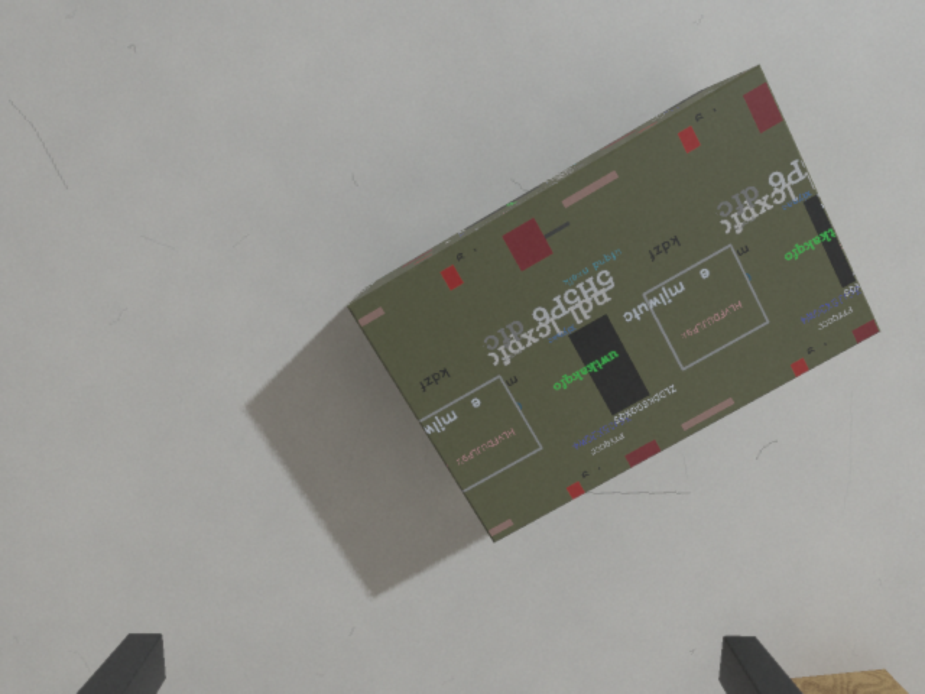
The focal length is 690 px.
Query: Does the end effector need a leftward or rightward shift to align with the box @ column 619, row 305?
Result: right
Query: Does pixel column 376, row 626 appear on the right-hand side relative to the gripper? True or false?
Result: False.
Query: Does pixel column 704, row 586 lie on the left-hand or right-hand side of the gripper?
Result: right
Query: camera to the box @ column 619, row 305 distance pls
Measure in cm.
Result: 19.5
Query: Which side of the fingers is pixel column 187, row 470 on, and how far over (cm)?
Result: left 9.4
